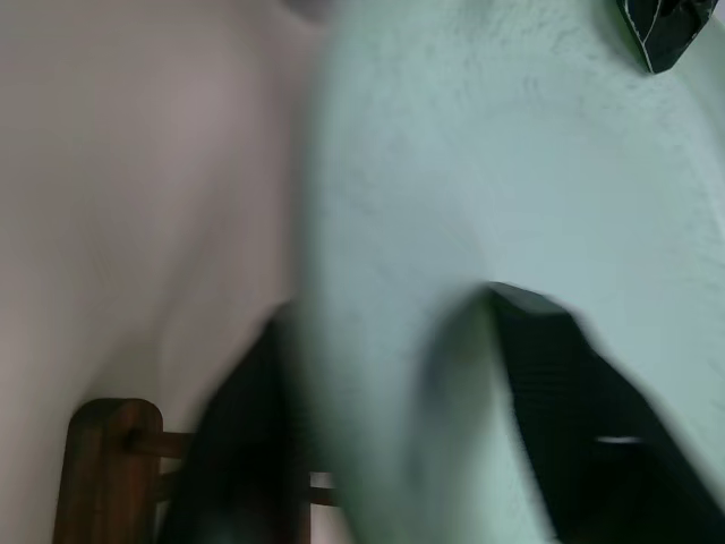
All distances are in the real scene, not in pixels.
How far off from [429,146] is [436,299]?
3.5cm

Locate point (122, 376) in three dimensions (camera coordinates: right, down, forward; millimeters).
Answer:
(-87, 39, 164)

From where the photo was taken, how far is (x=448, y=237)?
0.317 feet

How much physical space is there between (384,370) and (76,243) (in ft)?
0.43

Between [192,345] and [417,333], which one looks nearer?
[417,333]

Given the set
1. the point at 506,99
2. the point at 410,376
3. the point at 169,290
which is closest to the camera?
the point at 410,376

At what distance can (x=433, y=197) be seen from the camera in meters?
0.10

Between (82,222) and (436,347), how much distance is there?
0.14 m

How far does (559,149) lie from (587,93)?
0.076 feet

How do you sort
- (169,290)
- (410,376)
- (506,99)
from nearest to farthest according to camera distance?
(410,376) → (506,99) → (169,290)

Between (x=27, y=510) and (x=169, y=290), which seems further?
(x=169, y=290)

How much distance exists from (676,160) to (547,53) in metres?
0.07

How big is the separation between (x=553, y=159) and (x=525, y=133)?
0.01m

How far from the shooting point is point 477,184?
4.26 inches

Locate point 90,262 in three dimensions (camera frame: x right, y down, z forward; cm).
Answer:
(-9.5, -0.3, 15.7)

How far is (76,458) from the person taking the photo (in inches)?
5.57

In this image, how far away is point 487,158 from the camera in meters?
0.11

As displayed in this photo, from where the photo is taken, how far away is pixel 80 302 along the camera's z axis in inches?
6.04

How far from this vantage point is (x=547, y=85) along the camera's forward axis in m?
0.13

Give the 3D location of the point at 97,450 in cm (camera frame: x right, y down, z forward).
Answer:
(-8.2, 5.7, 14.0)

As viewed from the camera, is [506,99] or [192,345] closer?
[506,99]

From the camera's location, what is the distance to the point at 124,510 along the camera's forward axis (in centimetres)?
14.3

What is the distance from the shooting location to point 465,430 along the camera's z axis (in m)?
0.09
